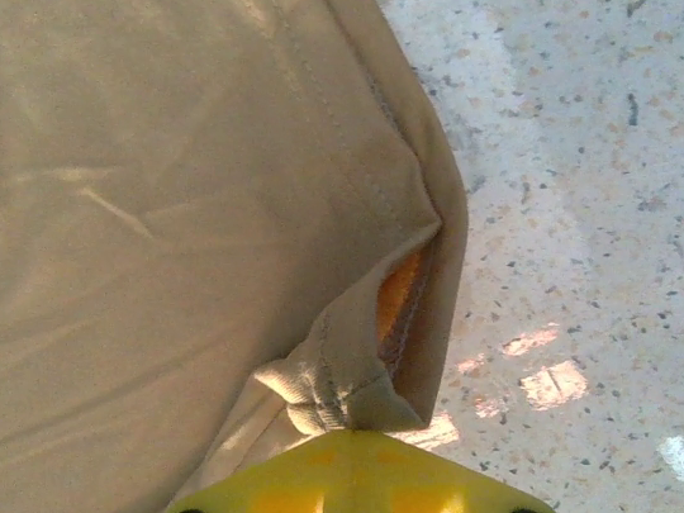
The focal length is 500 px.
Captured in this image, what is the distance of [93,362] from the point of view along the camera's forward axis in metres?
0.15

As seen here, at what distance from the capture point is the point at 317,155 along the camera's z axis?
13.1 centimetres

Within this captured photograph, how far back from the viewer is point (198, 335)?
14.5 cm

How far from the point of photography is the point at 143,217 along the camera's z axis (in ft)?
0.45

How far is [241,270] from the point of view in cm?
14.0

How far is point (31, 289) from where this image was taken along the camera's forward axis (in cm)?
14.3

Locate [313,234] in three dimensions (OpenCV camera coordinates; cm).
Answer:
(-0.8, -0.6, 13.6)

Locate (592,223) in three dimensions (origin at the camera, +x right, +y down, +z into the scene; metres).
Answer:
(0.067, -0.009, 0.132)

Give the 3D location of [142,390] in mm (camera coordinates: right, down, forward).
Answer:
(-61, 41, 150)

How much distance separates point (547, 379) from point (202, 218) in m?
0.11

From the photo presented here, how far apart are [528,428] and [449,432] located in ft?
0.08

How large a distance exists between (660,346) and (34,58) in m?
0.19

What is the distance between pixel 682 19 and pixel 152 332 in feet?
0.53

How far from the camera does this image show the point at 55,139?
13.4cm

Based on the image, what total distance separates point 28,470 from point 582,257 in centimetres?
18.3

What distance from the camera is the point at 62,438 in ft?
0.51

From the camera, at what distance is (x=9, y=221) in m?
0.14

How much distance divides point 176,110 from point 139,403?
0.09 metres
